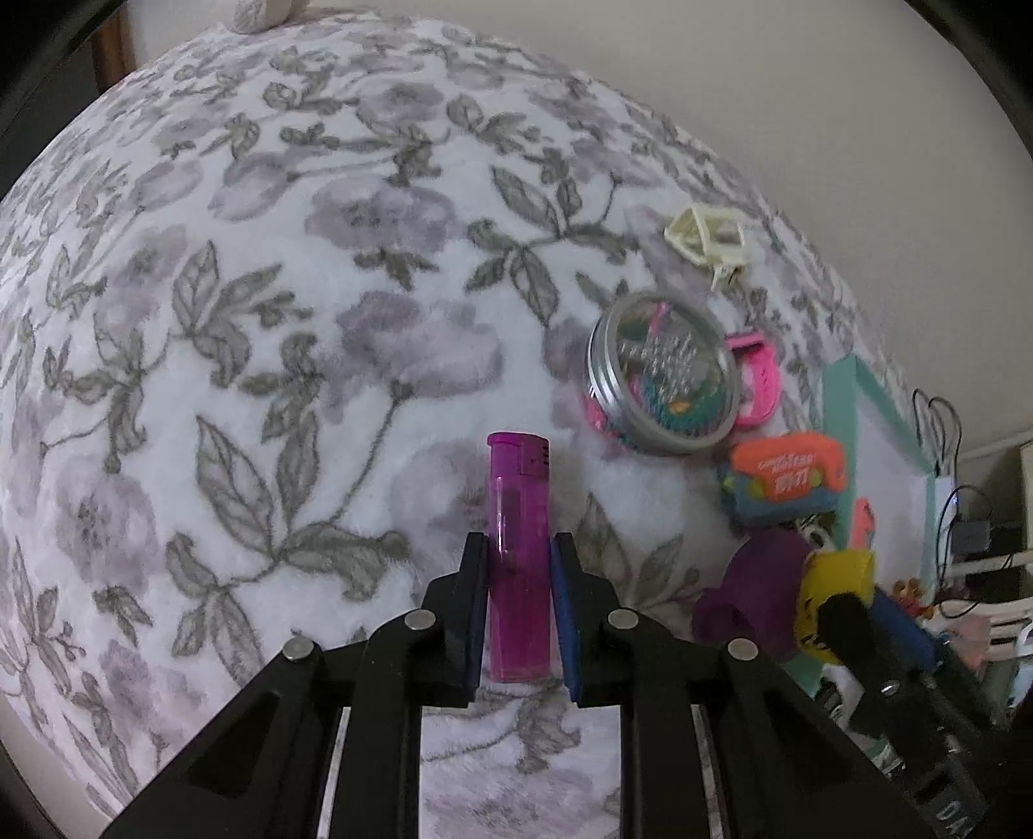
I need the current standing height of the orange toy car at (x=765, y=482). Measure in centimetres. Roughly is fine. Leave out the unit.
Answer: 4
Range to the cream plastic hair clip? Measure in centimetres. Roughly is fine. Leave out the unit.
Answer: 19
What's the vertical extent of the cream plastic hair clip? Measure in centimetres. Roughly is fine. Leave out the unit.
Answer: 3
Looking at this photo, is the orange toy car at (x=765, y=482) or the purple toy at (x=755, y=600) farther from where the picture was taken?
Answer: orange toy car
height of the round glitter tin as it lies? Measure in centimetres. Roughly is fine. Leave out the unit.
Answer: 3
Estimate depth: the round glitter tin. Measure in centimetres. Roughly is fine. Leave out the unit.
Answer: 14
